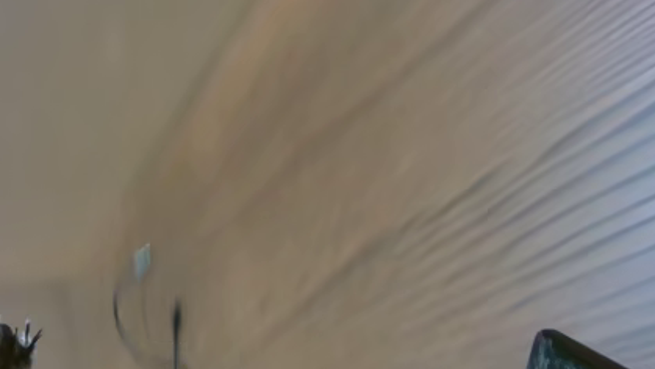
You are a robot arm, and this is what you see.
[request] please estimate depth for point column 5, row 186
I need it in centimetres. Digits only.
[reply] 63.8
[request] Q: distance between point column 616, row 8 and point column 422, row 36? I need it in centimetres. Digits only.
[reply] 11.1
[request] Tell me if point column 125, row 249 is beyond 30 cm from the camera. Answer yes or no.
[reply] Yes
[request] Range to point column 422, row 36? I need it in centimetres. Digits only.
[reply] 32.4
